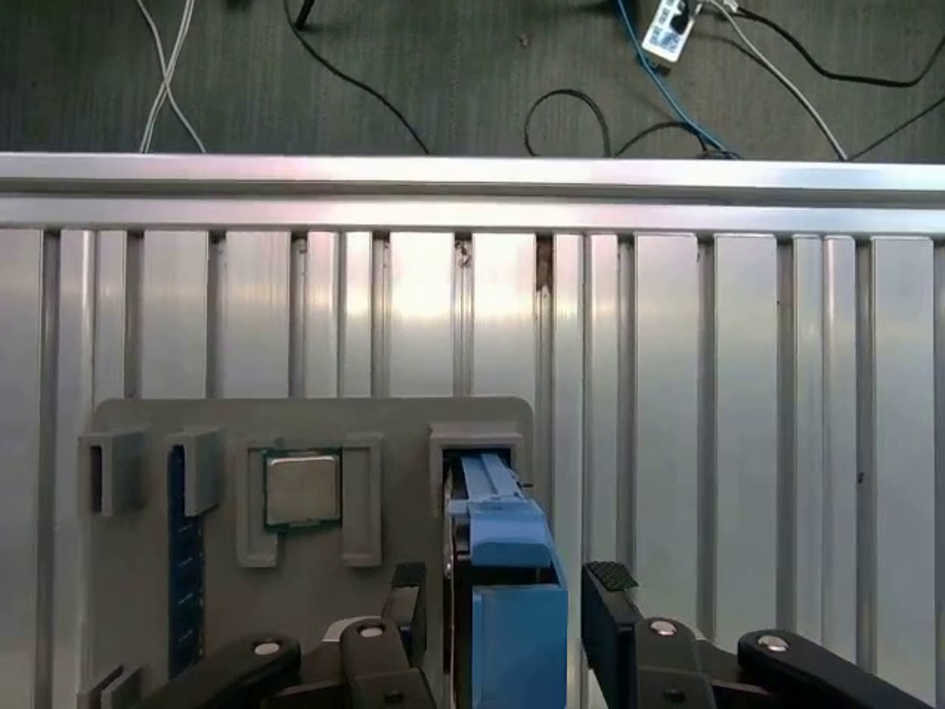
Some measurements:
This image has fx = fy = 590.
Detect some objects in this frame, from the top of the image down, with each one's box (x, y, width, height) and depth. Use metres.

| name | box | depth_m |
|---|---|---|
| white power strip | [641, 0, 60, 68] | 1.131 |
| silver CPU chip | [264, 452, 77, 75] | 0.264 |

